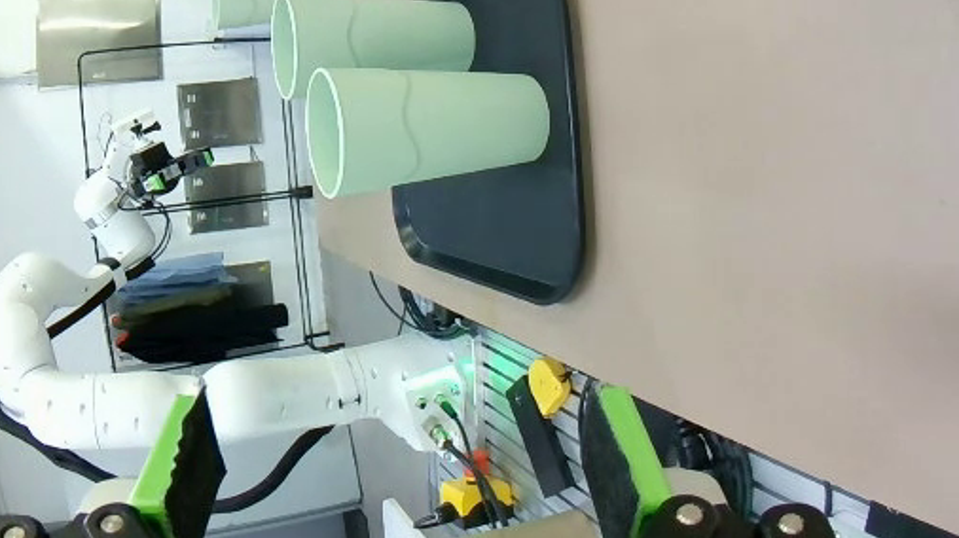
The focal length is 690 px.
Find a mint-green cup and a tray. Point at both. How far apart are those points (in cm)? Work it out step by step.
Mint-green cup: at (385, 129), depth: about 42.5 cm
Tray: at (503, 230), depth: about 55.9 cm
Offset across the image: about 11.6 cm
Depth offset = 55.9 - 42.5 = 13.4 cm
Straight-line distance = sqrt(offset across the image^2 + depth offset^2) = sqrt(11.6^2 + 13.4^2) = 17.7 cm
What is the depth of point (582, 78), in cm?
43.7
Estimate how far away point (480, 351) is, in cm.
94.5
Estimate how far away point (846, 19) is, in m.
0.246
